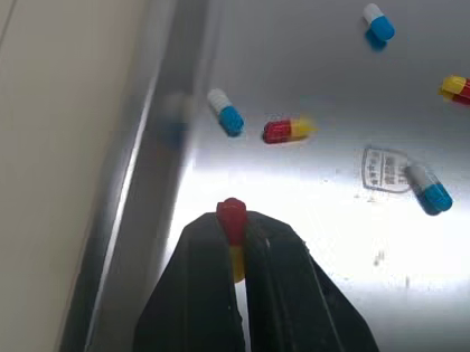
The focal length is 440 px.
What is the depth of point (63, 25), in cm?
21.5
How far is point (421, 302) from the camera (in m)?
0.162
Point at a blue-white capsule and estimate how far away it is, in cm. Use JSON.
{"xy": [430, 190], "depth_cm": 17.5}
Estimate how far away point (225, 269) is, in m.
0.072
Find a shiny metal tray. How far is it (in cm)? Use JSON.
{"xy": [257, 0], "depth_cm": 21.9}
